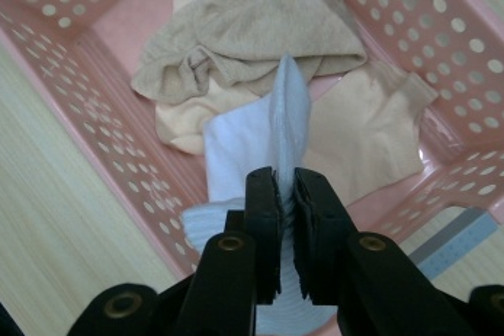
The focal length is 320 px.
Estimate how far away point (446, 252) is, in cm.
15.4
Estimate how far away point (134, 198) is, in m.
0.173
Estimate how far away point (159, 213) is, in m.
0.187
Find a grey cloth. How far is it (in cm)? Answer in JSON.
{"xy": [231, 37], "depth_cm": 22.6}
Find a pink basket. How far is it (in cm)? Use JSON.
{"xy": [491, 127], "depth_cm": 20.0}
